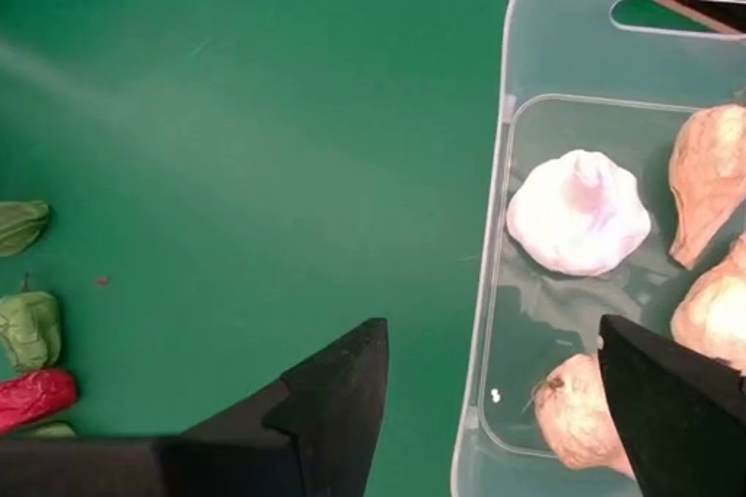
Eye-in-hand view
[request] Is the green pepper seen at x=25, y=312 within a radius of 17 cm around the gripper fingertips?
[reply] nope
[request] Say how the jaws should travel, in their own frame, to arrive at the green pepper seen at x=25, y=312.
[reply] left: 20.5 cm; down: 4.4 cm; forward: 9.9 cm
